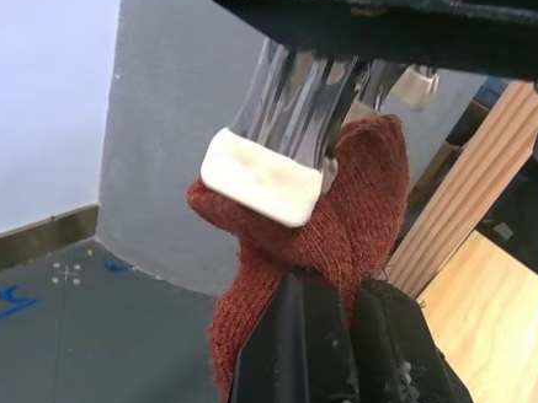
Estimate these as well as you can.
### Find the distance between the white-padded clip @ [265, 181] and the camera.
The estimated depth of the white-padded clip @ [265, 181] from the camera is 0.079 m.

